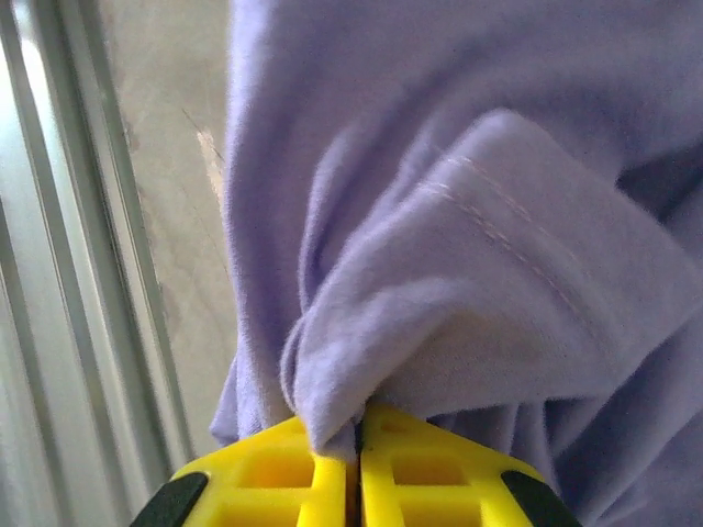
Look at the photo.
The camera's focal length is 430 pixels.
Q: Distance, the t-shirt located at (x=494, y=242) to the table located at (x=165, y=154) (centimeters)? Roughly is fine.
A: 17 cm.
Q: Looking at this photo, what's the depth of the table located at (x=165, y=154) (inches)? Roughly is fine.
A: 7 in.
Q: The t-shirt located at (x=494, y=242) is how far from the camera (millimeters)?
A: 65 mm.
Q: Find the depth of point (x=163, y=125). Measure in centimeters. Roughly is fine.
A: 19 cm.
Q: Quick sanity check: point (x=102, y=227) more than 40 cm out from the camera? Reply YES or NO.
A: NO.
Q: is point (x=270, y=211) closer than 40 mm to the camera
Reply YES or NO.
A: NO.
